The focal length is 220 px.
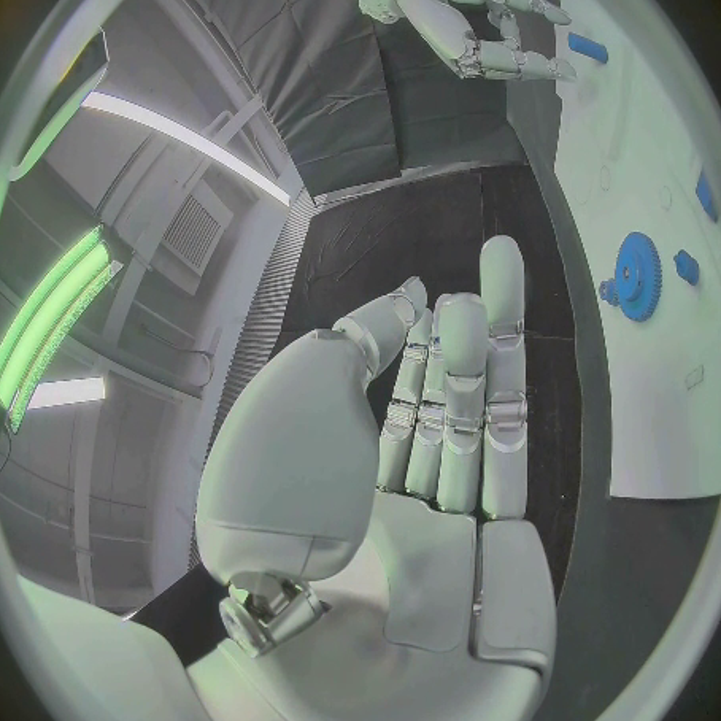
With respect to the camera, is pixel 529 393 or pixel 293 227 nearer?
pixel 529 393

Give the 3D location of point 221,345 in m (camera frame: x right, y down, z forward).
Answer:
(-0.981, -0.090, 1.347)

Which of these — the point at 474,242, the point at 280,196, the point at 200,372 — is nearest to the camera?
the point at 474,242

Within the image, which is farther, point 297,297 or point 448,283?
point 297,297

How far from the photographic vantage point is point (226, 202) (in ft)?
5.604

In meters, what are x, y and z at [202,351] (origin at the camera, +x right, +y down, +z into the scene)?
(-1.193, -0.059, 1.382)

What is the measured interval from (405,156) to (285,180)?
163.2cm

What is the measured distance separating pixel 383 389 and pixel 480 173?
3.392 ft

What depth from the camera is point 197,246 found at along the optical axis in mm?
1432

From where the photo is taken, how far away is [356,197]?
50.03 inches

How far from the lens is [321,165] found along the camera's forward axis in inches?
45.94

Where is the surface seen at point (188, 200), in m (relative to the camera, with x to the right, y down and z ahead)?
(-1.419, -1.063, 1.272)

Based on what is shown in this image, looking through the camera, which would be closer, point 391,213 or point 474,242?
point 474,242

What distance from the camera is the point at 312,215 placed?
1461 millimetres

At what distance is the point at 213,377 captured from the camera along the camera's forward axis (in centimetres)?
127.5

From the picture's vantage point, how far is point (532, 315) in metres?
0.617

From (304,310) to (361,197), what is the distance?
0.706 meters

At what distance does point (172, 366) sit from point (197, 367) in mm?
289

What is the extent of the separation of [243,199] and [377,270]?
1953mm

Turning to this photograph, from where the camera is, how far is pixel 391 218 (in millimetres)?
1052

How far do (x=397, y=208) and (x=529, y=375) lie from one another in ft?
3.004

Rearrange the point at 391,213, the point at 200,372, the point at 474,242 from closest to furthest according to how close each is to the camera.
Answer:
the point at 474,242
the point at 391,213
the point at 200,372

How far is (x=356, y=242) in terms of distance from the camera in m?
1.112
